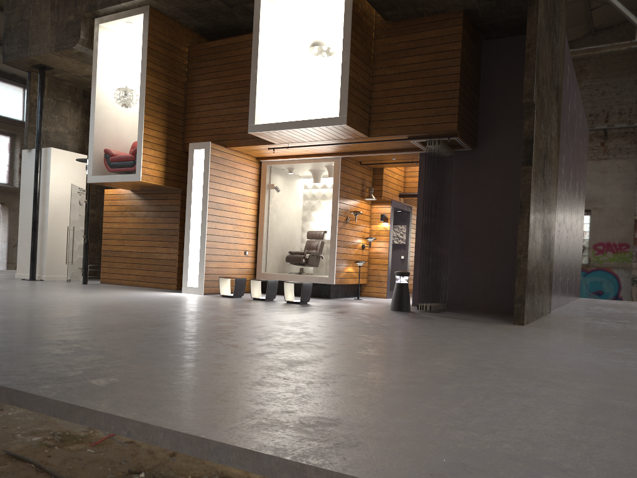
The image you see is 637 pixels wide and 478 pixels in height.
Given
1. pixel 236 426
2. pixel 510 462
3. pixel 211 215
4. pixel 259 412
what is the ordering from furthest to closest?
pixel 211 215 > pixel 259 412 > pixel 236 426 > pixel 510 462

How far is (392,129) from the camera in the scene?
9688 mm

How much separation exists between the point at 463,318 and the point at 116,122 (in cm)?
864

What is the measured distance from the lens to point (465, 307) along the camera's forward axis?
34.2 ft

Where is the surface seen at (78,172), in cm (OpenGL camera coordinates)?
(-606, 238, -1391)

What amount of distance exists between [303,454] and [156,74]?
1073 centimetres

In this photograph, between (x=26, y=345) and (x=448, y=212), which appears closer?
(x=26, y=345)

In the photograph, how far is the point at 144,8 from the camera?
36.4ft

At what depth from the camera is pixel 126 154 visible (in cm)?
1205

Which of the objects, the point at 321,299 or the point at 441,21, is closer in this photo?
the point at 441,21

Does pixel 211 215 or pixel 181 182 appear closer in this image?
pixel 211 215

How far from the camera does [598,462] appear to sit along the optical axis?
2284 millimetres

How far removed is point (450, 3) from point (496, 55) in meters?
1.77

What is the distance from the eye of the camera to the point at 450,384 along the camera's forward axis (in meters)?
3.68

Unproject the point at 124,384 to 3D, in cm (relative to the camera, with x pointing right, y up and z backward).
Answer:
(-113, -69, -321)

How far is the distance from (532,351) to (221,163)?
7.84 meters

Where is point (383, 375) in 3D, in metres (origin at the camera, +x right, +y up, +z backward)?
(0.46, -0.76, -3.86)

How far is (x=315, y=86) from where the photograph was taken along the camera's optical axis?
11379mm

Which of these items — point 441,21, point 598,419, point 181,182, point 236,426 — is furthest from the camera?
point 181,182

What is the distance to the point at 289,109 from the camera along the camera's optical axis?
1098 centimetres

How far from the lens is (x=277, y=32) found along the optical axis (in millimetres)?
10498

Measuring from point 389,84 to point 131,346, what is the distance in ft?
23.2

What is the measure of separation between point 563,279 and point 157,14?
1094 cm
